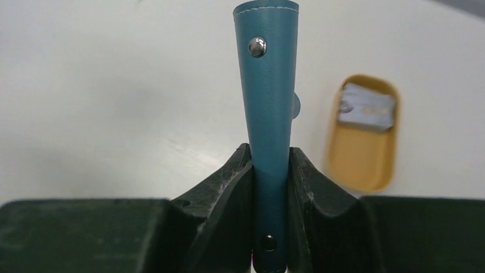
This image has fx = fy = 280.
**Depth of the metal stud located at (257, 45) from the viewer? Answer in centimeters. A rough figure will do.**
~10 centimeters

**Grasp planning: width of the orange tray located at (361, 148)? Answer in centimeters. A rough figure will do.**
~10 centimeters

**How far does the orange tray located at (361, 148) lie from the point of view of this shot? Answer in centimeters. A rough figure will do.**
~46 centimeters

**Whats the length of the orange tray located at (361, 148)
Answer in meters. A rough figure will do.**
~0.19 meters

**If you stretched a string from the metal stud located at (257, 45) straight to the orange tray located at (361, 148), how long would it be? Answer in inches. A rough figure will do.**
~16 inches

